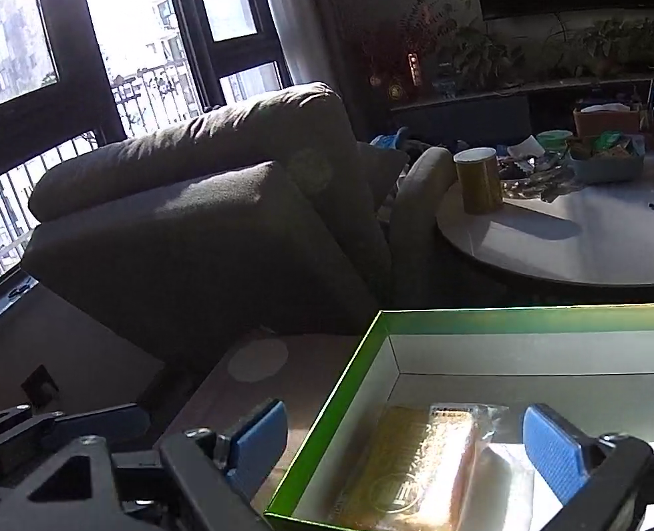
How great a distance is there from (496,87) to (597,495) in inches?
95.17

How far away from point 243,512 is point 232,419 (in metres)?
0.398

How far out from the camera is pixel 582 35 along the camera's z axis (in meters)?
1.950

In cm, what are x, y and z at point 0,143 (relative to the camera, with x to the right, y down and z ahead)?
(-85.6, -31.6, 105.2)

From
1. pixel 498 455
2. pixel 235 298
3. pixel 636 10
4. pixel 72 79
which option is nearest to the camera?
pixel 498 455

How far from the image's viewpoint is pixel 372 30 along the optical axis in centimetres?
233.9

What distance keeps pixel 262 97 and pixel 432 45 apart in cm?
187.8

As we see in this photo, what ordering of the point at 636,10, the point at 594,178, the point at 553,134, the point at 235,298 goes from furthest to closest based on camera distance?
the point at 636,10, the point at 553,134, the point at 594,178, the point at 235,298

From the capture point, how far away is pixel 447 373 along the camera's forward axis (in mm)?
403

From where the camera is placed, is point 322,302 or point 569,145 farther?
point 569,145

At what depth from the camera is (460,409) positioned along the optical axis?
33.1cm

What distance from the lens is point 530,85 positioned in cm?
209.1

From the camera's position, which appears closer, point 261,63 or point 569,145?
point 569,145

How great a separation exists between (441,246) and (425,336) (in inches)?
22.23

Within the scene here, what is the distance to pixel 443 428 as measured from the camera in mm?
321

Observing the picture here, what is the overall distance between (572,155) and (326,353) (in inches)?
29.22

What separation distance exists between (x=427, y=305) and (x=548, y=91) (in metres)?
1.674

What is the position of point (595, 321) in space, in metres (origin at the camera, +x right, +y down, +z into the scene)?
(0.196, 0.040, 0.325)

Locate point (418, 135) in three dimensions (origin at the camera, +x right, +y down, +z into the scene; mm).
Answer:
(434, -640, 2343)

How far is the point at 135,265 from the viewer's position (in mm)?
676

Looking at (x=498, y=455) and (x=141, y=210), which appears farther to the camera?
(x=141, y=210)

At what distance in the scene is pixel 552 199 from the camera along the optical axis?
90.0 cm

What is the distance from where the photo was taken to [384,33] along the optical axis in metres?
2.276
